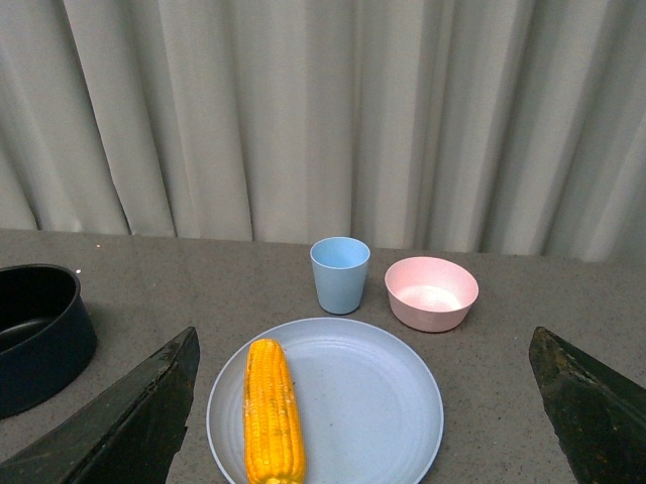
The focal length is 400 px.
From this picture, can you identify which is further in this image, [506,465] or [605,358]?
[605,358]

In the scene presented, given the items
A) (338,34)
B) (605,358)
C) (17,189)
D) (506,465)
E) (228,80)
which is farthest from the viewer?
(17,189)

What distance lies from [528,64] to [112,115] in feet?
2.01

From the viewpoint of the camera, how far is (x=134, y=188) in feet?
2.20

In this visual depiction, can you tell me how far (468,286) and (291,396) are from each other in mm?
282

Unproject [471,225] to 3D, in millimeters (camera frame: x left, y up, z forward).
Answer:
(-246, 36, 666)

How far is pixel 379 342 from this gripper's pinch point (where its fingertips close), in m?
0.38

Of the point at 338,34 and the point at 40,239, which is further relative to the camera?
the point at 40,239

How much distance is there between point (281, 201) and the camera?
0.67m

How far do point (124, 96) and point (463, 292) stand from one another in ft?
1.84

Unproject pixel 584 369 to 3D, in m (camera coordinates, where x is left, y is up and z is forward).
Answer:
(-0.053, -0.025, 0.081)

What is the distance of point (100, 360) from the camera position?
47.6cm

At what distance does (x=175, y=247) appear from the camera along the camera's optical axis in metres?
0.69

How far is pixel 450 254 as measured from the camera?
679 millimetres

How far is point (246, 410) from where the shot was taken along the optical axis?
0.36m

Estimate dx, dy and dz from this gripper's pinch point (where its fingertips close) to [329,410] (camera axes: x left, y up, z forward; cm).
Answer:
(0.2, -14.4, 30.5)

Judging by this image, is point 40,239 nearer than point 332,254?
No

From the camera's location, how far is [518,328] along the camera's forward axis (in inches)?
20.28

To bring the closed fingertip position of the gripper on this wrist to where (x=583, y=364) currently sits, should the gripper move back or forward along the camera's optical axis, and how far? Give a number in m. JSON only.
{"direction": "back", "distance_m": 0.018}

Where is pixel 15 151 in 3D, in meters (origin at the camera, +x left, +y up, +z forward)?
(0.537, 0.166, 0.694)

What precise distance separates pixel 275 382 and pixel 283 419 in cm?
4.3

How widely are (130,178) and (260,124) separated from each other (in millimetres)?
240

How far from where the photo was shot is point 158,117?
0.63 m

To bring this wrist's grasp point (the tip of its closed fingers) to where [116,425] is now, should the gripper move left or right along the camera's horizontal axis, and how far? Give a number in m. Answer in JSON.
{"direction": "left", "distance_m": 0.043}

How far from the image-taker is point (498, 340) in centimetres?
49.7

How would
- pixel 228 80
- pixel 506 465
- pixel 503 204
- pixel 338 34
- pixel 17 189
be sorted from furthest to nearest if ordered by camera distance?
pixel 17 189 → pixel 503 204 → pixel 228 80 → pixel 338 34 → pixel 506 465

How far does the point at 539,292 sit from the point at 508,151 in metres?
0.23
